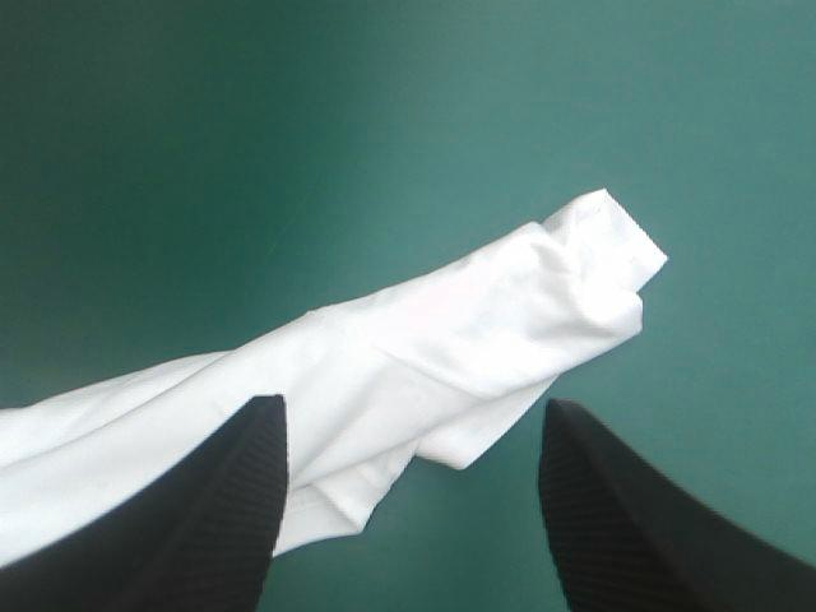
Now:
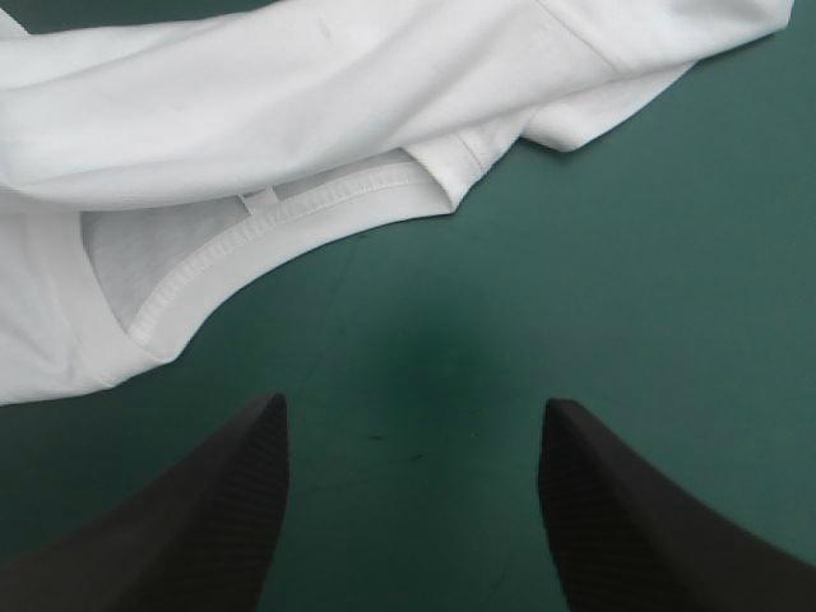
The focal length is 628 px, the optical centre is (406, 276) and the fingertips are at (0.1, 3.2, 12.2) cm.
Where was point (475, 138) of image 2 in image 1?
[369, 470]
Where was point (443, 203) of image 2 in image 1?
[350, 526]
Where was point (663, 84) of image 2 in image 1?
[535, 395]
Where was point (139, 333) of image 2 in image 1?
out of view
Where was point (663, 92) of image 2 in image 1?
[538, 400]
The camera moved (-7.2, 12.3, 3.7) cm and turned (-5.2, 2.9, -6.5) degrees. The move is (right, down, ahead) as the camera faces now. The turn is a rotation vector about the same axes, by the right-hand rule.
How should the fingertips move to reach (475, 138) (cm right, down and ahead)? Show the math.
Same point in image 1: (369, 470)
Lens distortion: small
Corrected for the turn = (369, 470) rotated by (5.2, -2.9, 6.5) degrees = (320, 403)
Parallax in y = 403 - 138 = 265 px
Pixels from centre = 403 - 276 = 127 px
Depth = (focal length * move down - pixels from centre * move ahead) / parallax = (628 * 12.3 - 127 * 3.7) / 265 = (7724.4 - 469.9) / 265 = 7254.5 / 265 = 27.4 cm
Right of the camera = (x - centre x) * depth / focal length = (475 - 406) * 27.4 / 628 = 3.0 cm
Down from the camera = (y - centre y) * depth / focal length = (138 - 276) * 27.4 / 628 = -6.0 cm
From the fingertips = (right, down, depth) - fingertips = (3.0, -6.0, 27.4) - (0.1, 3.2, 12.2) = (2.9, -9.2, 15.2) cm
Between the fingers? no
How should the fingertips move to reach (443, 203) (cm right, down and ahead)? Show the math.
Same point in image 1: (350, 526)
Lens distortion: small
Corrected for the turn = (350, 526) rotated by (5.2, -2.9, 6.5) degrees = (296, 454)
Parallax in y = 454 - 203 = 251 px
Pixels from centre = 454 - 276 = 178 px
Depth = (focal length * move down - pixels from centre * move ahead) / parallax = (628 * 12.3 - 178 * 3.7) / 251 = (7724.4 - 658.6) / 251 = 7065.8 / 251 = 28.2 cm
Right of the camera = (x - centre x) * depth / focal length = (443 - 406) * 28.2 / 628 = 1.7 cm
Down from the camera = (y - centre y) * depth / focal length = (203 - 276) * 28.2 / 628 = -3.3 cm
From the fingertips = (right, down, depth) - fingertips = (1.7, -3.3, 28.2) - (0.1, 3.2, 12.2) = (1.6, -6.5, 16.0) cm
Between the fingers? no
